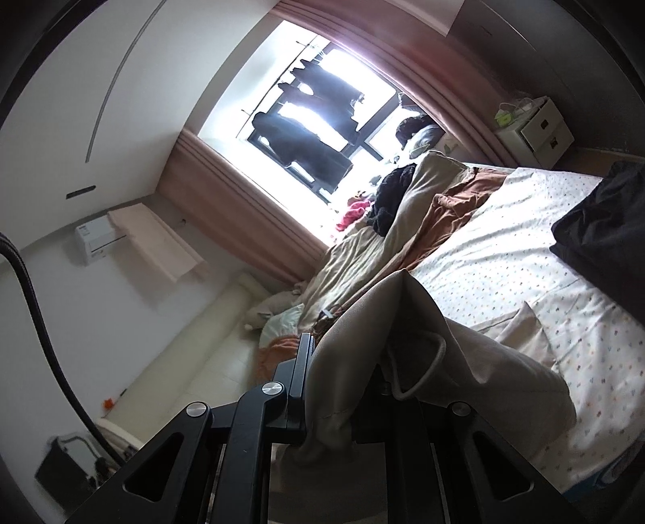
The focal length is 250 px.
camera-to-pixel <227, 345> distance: 1.6 m
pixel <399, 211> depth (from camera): 1.2 m
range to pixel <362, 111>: 2.2 m
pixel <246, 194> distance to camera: 1.8 m
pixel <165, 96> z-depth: 1.1 m
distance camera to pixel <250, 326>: 1.7 m
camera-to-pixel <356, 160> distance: 2.5 m
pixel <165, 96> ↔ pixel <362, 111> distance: 1.9 m
